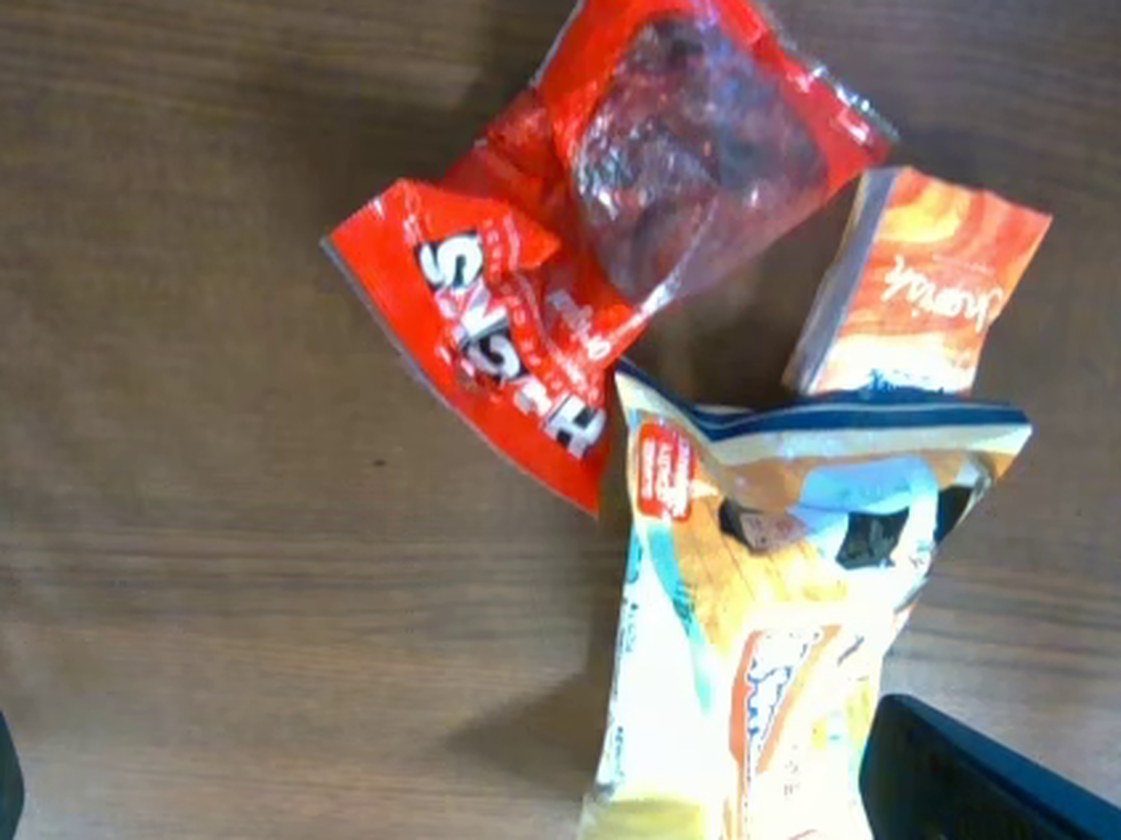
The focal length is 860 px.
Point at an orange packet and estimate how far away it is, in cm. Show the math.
Position in the image: (936, 253)
Opposite edges: (883, 385), (961, 185)
Size in pixels = sqrt((961 - 883)^2 + (385 - 185)^2) = 215 px
Real size: about 6.3 cm
Depth = focal length * real size / size in pixels = 860 * 6.3 / 215 = 25.2 cm
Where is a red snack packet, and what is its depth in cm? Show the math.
Position in the image: (685, 136)
Opposite edges: (440, 396), (781, 40)
Size in pixels = sqrt((781 - 440)^2 + (396 - 40)^2) = 493 px
Real size: about 14.0 cm
Depth = focal length * real size / size in pixels = 860 * 14.0 / 493 = 24.4 cm
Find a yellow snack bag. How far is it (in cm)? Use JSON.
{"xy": [801, 499], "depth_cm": 24.8}
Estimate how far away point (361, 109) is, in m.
0.274
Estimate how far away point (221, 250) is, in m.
0.281
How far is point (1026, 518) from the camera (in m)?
0.307
